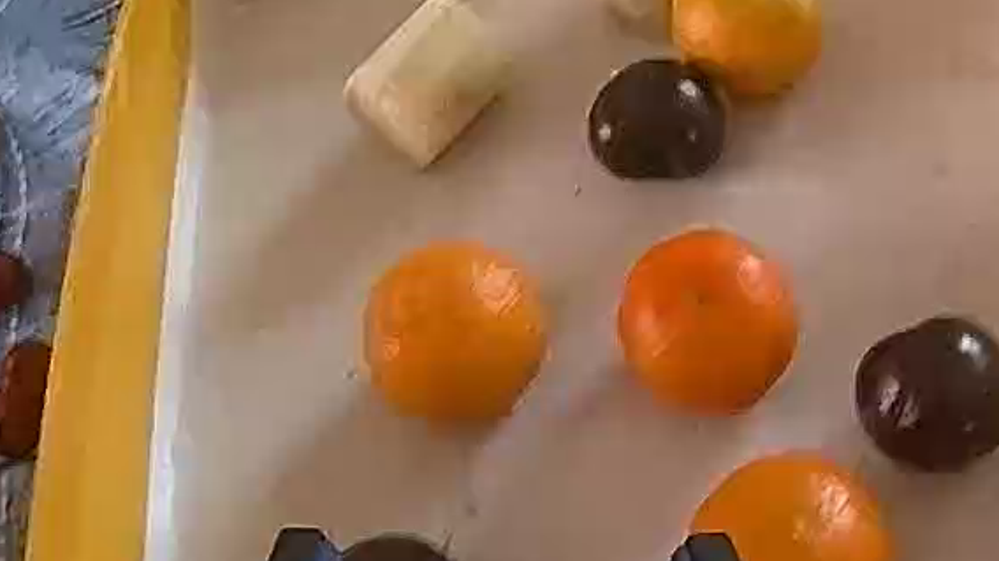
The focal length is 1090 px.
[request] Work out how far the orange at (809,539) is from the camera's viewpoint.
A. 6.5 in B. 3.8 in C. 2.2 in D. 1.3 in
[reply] A. 6.5 in
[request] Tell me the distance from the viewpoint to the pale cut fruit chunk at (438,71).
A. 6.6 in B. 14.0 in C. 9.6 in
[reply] C. 9.6 in
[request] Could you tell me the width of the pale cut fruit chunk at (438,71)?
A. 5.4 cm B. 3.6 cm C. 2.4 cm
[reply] B. 3.6 cm
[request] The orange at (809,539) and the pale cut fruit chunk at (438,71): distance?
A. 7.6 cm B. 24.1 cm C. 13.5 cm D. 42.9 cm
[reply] C. 13.5 cm
